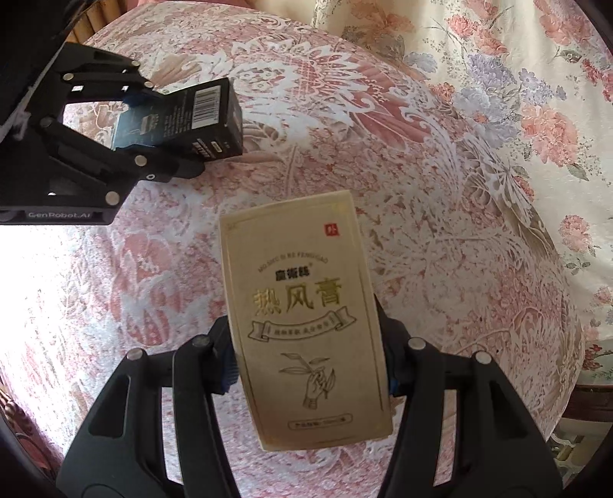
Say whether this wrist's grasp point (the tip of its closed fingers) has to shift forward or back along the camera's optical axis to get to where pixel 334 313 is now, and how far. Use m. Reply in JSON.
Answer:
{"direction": "back", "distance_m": 0.056}

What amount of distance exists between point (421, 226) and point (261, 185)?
0.371 feet

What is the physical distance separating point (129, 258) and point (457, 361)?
0.620 feet

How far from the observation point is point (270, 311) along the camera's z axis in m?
0.073

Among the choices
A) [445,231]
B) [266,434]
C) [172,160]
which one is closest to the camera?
[266,434]

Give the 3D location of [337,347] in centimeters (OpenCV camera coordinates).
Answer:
(0.9, 3.6, 7.1)

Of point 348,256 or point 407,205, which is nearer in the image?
point 348,256

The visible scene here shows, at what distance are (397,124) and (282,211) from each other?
156 mm

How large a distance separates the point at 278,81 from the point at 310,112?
0.051 m

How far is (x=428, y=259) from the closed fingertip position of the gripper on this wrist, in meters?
0.086

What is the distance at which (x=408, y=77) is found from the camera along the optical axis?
0.202 meters

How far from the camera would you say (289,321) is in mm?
73

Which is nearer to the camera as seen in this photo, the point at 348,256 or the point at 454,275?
the point at 348,256

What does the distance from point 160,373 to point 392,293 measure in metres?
0.132

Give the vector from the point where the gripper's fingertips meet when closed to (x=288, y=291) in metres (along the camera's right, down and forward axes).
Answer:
(-0.008, -0.019, -0.054)

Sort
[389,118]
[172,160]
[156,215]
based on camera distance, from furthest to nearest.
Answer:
[389,118] → [156,215] → [172,160]

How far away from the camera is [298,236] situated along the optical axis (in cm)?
7.9

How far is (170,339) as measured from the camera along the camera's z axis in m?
0.116

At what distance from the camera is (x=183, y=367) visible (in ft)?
0.194

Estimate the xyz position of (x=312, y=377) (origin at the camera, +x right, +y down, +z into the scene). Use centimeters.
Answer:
(0.1, 4.6, 6.8)

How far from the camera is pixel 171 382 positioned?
0.199 feet

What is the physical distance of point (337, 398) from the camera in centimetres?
6.6

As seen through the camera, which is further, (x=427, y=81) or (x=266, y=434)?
(x=427, y=81)

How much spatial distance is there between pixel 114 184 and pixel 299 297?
3.86 inches

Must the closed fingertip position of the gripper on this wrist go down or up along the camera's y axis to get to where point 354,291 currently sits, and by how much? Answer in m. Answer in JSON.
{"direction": "up", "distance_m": 0.019}

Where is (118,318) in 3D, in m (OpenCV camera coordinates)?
(-0.130, 0.055, 0.113)

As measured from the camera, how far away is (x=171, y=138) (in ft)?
0.332
